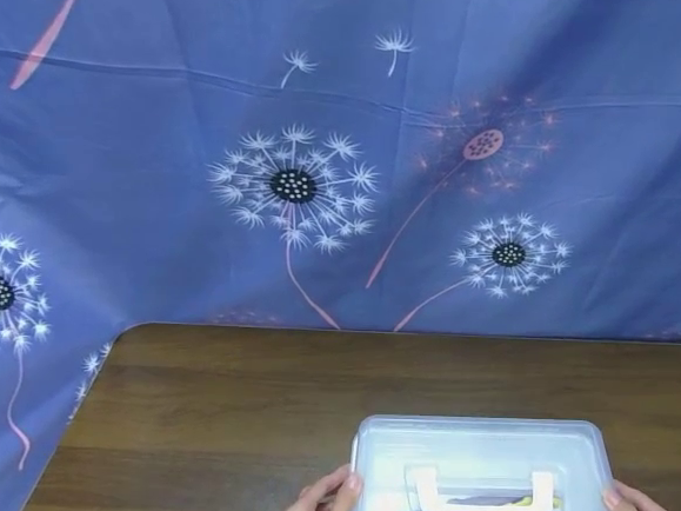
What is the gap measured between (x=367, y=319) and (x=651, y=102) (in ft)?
1.547

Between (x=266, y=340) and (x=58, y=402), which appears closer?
(x=58, y=402)

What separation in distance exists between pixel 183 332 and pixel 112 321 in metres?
0.110

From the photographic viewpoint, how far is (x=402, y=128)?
20.58 inches

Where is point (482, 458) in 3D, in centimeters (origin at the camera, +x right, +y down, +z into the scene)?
(13.7, 22.0, 50.5)

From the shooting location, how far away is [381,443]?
0.516 meters

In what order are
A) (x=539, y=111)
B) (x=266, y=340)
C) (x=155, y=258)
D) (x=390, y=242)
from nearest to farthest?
(x=539, y=111), (x=390, y=242), (x=155, y=258), (x=266, y=340)

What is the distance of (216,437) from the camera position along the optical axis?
26.80 inches

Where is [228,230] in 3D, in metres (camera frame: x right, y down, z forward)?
(-0.127, -0.031, 0.666)

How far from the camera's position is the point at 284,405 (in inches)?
27.86

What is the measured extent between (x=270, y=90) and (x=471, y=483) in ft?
1.464

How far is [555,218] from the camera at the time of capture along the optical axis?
1.998 ft

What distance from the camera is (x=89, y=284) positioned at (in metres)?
0.724

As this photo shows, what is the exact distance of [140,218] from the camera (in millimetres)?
658

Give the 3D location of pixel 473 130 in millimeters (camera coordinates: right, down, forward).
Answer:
(126, -130, 514)

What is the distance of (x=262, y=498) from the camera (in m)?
0.615

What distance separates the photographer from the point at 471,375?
73.3 centimetres

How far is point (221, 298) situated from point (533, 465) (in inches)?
18.73

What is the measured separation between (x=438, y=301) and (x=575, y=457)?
303 mm

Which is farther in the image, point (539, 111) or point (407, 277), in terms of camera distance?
point (407, 277)

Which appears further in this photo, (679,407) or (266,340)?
(266,340)

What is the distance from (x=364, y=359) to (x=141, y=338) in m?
0.347

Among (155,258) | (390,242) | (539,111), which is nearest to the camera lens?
(539,111)
